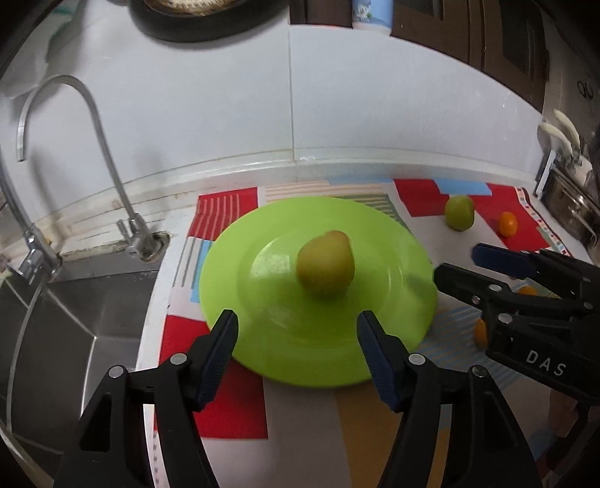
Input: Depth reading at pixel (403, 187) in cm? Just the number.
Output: 31.9
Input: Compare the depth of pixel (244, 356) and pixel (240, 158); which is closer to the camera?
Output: pixel (244, 356)
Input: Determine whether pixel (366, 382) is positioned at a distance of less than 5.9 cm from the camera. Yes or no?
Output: no
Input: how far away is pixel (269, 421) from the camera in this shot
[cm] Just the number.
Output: 12.9
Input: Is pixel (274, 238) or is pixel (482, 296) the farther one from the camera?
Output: pixel (274, 238)
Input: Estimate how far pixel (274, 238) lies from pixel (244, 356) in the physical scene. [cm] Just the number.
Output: 13.4
